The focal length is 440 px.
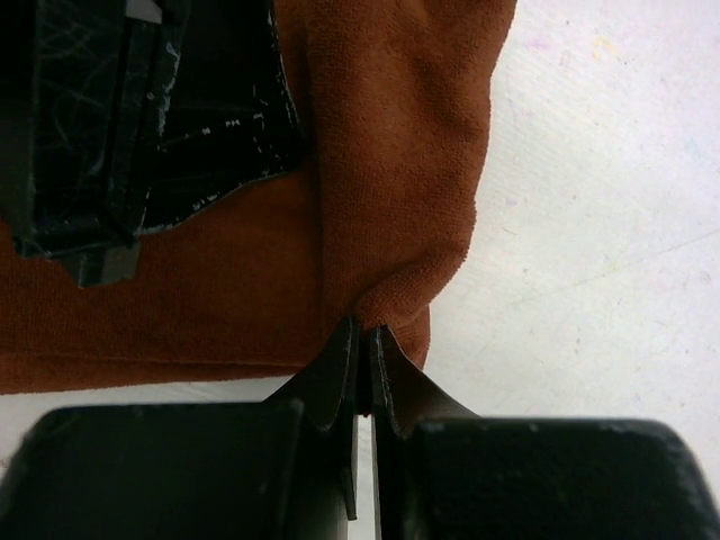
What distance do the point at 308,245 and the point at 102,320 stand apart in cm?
7.6

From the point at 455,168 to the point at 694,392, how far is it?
0.625 feet

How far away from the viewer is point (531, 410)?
0.208 meters

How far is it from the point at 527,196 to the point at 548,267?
3.5 centimetres

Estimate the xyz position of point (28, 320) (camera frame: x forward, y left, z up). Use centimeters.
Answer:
(14.4, 11.2, -1.4)

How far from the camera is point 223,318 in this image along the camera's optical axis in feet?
0.532

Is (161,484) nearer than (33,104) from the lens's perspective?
Yes

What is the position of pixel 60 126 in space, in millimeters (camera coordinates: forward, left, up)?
(61, 43, 21)

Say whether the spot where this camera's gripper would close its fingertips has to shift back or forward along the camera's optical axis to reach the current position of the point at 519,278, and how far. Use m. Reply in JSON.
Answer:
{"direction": "forward", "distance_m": 0.053}

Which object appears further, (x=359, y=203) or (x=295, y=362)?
(x=295, y=362)

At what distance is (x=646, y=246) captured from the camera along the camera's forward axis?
218 millimetres

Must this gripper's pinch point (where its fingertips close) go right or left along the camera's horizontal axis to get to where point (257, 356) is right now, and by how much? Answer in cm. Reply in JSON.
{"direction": "left", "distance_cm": 4.0}

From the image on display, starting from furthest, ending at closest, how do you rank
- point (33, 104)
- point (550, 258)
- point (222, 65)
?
point (550, 258) → point (222, 65) → point (33, 104)

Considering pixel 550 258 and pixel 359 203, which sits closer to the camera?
pixel 359 203

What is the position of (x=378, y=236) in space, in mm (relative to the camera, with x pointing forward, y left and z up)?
(147, -3, 13)

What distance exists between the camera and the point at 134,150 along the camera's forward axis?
78mm

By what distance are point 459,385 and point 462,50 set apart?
13.5 cm

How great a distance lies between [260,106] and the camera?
0.416 ft

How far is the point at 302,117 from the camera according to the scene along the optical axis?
162mm

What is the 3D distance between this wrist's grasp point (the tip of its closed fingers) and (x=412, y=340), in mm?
23

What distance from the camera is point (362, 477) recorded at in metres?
0.190

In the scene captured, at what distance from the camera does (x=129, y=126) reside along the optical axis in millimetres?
73

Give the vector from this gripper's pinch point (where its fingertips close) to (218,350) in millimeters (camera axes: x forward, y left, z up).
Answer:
(13, 54, -9)

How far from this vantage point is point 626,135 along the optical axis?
0.695ft

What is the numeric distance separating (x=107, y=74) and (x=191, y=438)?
55 mm

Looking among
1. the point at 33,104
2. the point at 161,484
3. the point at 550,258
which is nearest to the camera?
the point at 161,484

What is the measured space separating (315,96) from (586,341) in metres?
0.167
